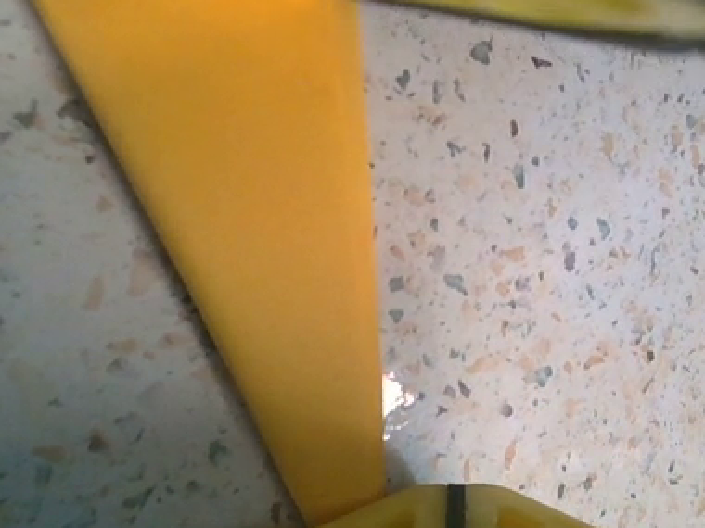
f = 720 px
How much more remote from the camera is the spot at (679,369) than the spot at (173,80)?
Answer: 5.4 cm.
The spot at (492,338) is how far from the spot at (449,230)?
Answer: It comes to 1.7 cm.
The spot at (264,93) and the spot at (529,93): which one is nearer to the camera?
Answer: The spot at (264,93), I think.
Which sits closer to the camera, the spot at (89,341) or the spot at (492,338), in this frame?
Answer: The nearer one is the spot at (89,341).
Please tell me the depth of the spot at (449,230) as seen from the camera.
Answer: That's 9.8 cm.
